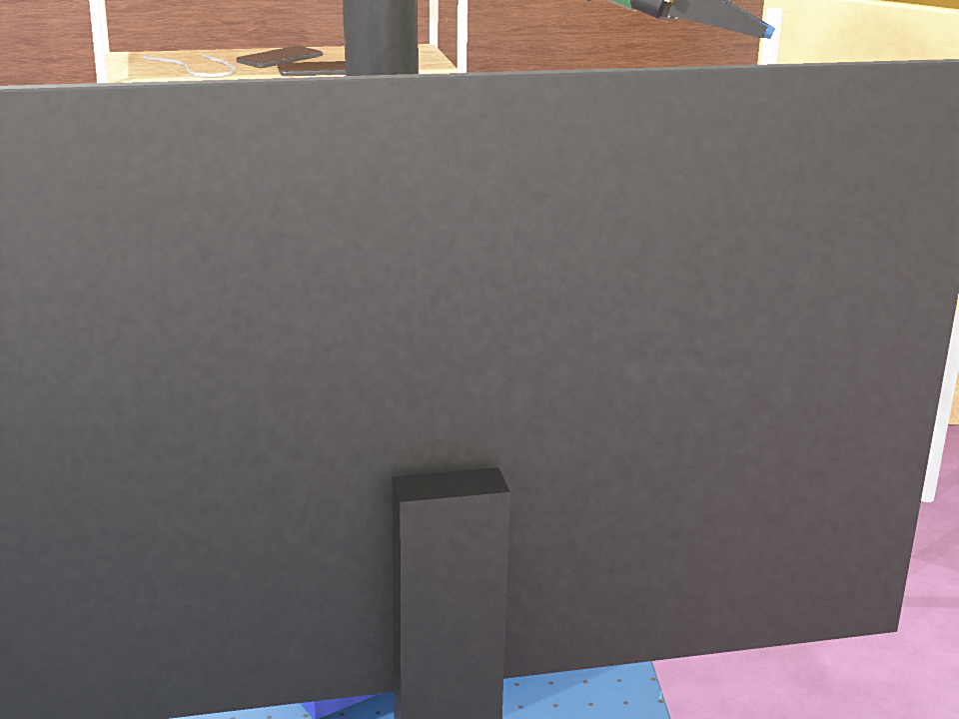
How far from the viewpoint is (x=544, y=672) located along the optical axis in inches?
29.98

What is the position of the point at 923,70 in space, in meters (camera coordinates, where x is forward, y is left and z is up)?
(0.656, -0.213, 0.139)

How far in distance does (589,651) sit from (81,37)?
119.57 inches

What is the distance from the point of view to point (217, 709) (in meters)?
0.72

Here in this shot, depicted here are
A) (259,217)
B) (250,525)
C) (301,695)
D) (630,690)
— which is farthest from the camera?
(630,690)

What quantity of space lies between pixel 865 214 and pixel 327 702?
499 millimetres

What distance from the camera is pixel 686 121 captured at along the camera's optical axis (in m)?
0.64

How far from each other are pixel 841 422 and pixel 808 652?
4.552ft

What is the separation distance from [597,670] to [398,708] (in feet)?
0.98

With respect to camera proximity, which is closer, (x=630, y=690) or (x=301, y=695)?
(x=301, y=695)

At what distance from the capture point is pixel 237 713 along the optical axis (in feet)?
3.10

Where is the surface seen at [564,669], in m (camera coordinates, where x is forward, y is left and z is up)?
(0.764, -0.048, -0.173)

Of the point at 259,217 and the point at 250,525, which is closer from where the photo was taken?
the point at 259,217

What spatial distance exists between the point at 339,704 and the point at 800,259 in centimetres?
46.7

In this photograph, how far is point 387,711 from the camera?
0.95 m

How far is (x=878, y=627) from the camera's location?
800 millimetres

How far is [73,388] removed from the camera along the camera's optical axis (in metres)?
0.63

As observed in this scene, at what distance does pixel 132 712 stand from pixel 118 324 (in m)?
0.22

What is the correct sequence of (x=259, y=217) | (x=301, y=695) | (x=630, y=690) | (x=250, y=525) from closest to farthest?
(x=259, y=217) < (x=250, y=525) < (x=301, y=695) < (x=630, y=690)

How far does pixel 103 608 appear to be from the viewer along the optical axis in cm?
68.5

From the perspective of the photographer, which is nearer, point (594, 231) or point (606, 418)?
point (594, 231)

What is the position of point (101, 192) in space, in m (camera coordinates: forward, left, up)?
(0.597, 0.165, 0.073)

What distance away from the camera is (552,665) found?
76.1cm
